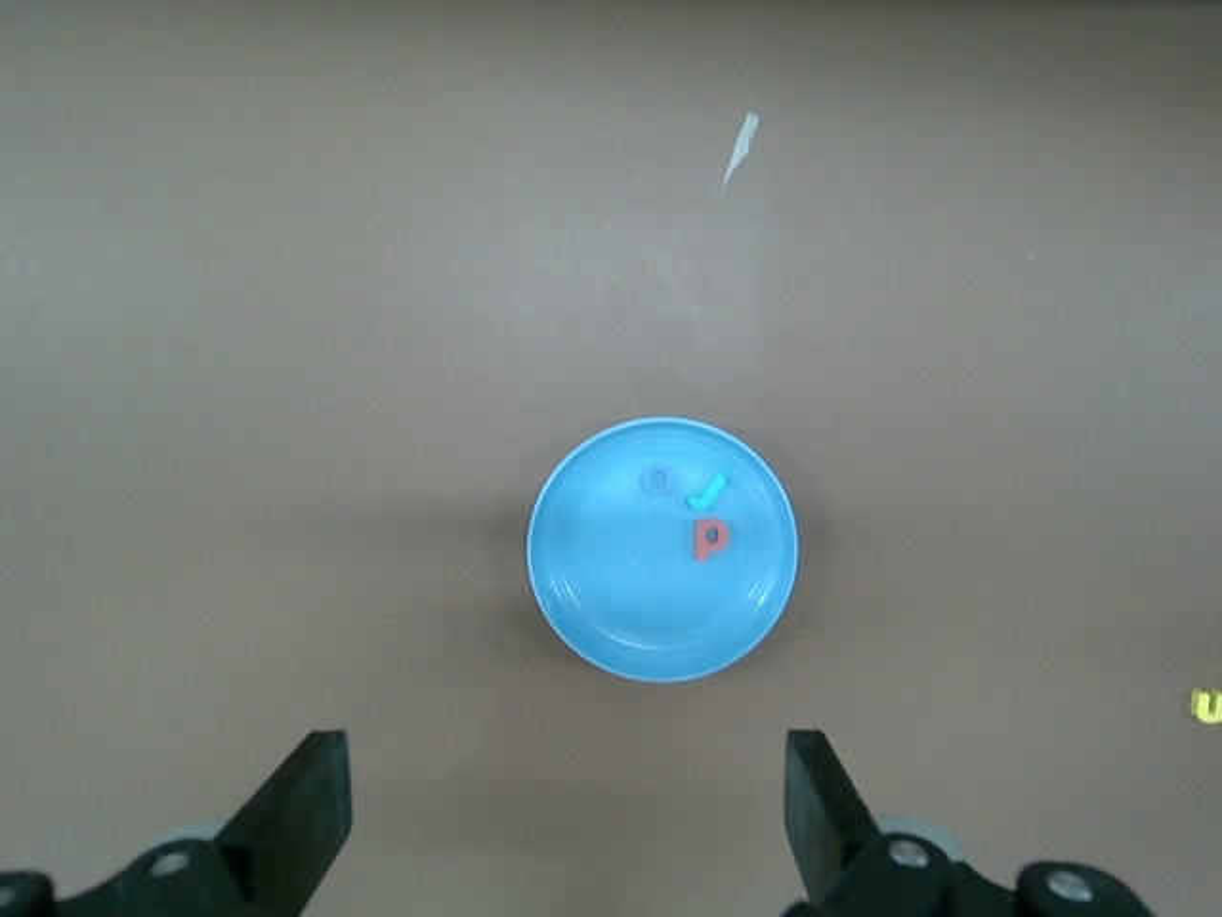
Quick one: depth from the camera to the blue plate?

55.6cm

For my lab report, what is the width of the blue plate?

19.7cm

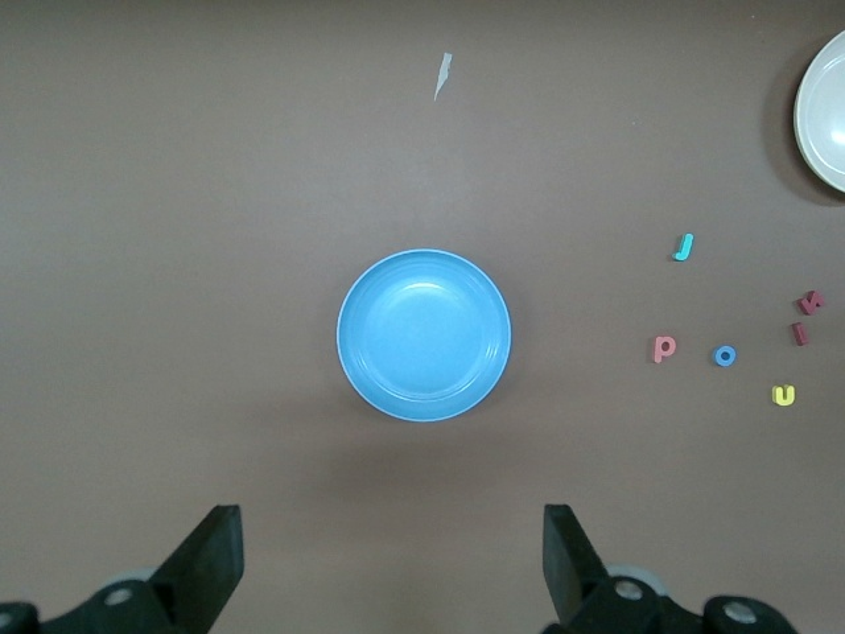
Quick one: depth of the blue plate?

59.7cm

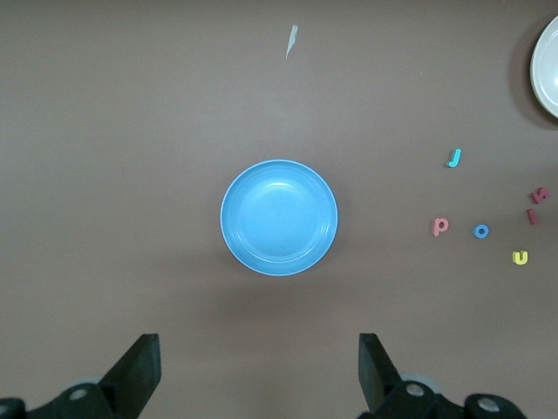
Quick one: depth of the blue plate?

58.5cm

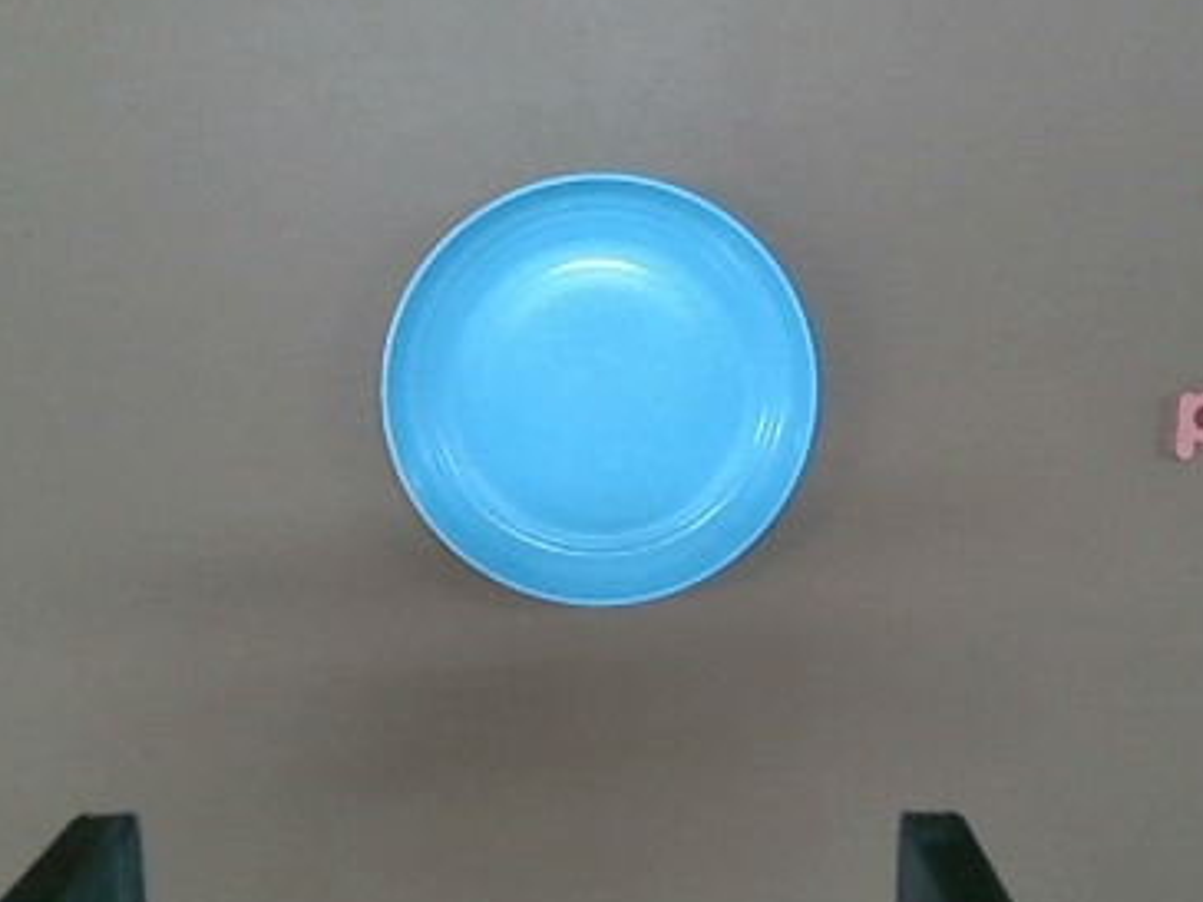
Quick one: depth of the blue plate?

59.7cm

